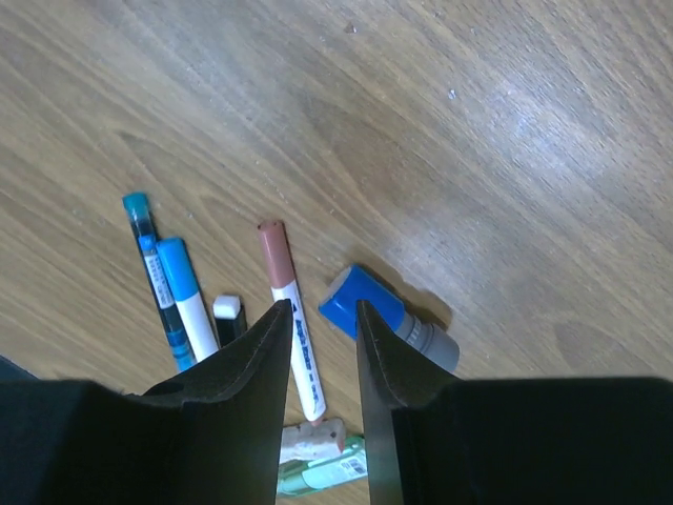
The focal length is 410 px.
| forward TCP travel left to the cap near column 171, row 249 | 0.050 m |
| the cap near column 171, row 249 sideways distance from gripper | left 0.075 m |
